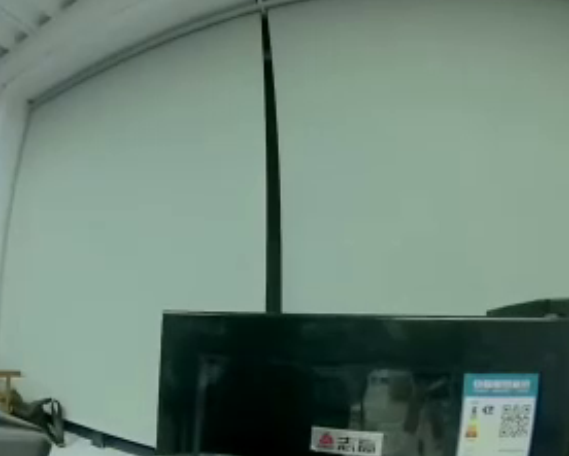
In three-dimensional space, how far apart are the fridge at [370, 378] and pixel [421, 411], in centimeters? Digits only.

4.8

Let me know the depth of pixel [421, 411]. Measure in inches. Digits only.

8.3

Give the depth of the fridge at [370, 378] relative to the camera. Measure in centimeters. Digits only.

22.5

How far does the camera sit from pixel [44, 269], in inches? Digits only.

50.8

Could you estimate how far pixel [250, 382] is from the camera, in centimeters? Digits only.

23.6

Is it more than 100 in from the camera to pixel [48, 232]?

no

